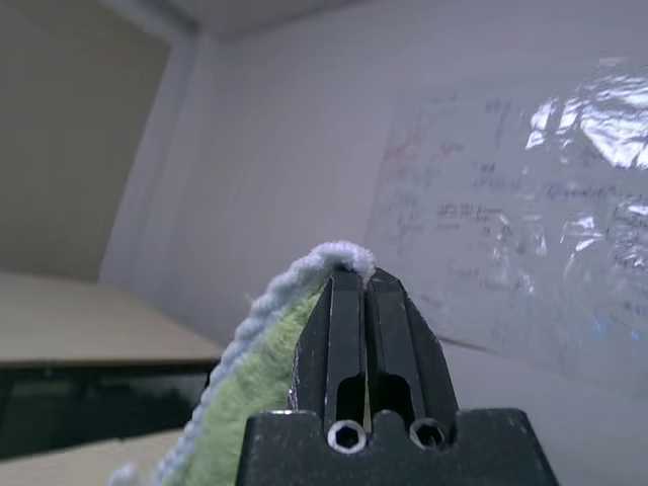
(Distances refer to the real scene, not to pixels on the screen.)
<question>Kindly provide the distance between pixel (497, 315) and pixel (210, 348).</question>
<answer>Roughly 94.9 cm.</answer>
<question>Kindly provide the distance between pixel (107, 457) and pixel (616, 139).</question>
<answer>Roughly 127.3 cm.</answer>
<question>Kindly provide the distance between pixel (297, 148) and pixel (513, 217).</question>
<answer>Roughly 87.4 cm.</answer>
